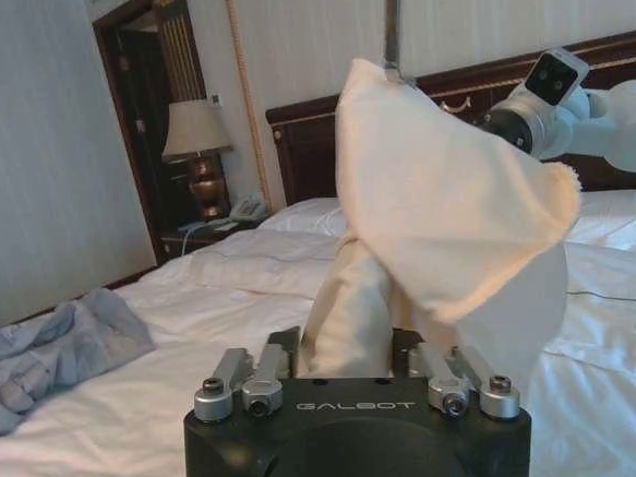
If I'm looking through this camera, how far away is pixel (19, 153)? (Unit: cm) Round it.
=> About 302 cm from the camera.
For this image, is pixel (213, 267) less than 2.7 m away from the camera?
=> Yes.
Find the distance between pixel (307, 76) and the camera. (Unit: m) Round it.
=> 2.29 m from the camera.
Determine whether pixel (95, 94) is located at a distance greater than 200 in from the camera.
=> No.
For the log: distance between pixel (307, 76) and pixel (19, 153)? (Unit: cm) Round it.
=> Close to 220 cm.
